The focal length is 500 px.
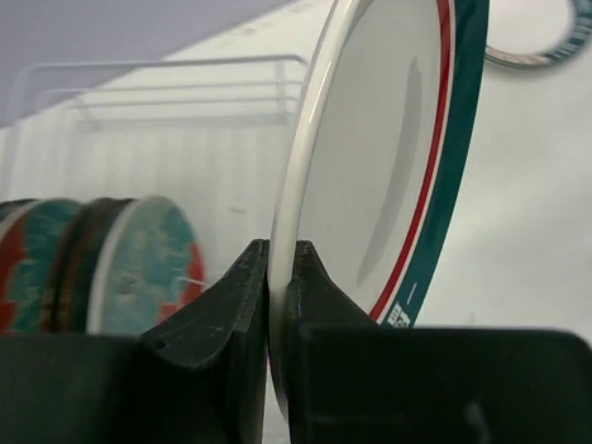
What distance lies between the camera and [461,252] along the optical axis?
0.552 meters

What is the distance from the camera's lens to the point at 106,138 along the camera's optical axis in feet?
1.998

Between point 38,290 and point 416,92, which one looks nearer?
point 416,92

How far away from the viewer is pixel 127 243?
0.386 m

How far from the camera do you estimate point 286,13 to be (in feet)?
2.136

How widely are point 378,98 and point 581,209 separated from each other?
469 millimetres

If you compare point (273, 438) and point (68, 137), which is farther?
point (68, 137)

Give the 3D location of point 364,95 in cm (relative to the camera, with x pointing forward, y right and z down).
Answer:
(18.7, 2.6, -4.9)

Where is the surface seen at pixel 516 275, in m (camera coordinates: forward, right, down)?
(0.543, 0.243, 0.058)

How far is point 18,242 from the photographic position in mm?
394

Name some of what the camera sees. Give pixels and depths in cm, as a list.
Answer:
- teal-rimmed plate [542,8]: 62.0 cm

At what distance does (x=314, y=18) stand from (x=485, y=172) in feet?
0.984

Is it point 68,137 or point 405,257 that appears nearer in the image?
point 405,257

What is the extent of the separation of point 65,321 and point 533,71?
59.3 cm

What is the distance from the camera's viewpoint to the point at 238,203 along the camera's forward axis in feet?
1.898

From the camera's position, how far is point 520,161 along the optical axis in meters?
0.579

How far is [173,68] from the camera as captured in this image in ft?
2.079

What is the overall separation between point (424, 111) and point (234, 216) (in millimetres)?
373
